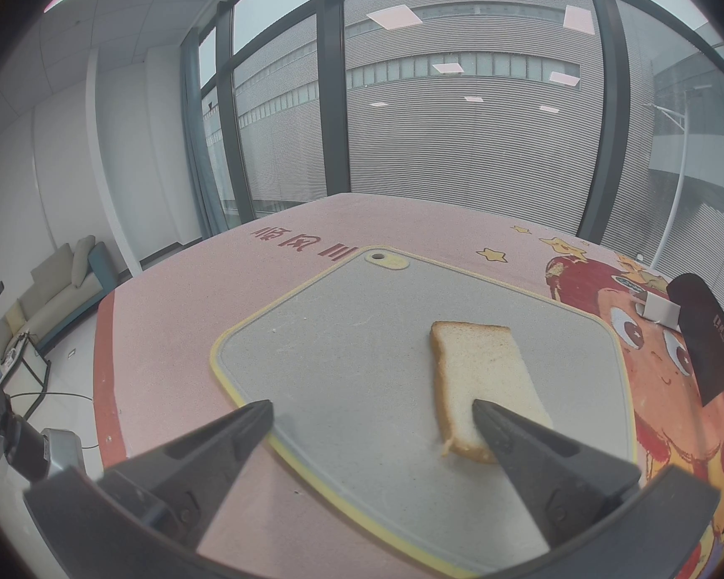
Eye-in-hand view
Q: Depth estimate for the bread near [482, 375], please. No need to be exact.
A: roughly 10 centimetres
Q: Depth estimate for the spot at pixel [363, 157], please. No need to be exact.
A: roughly 130 centimetres
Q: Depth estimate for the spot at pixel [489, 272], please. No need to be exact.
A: roughly 20 centimetres
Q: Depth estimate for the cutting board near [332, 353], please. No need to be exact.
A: roughly 13 centimetres
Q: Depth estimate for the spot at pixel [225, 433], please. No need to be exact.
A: roughly 6 centimetres
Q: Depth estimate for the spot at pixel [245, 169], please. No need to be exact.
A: roughly 203 centimetres
